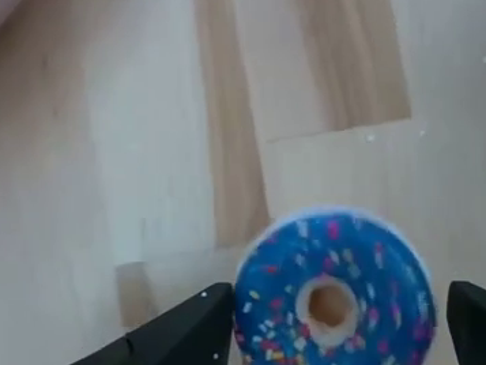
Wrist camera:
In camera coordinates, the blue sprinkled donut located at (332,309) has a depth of 4 inches.
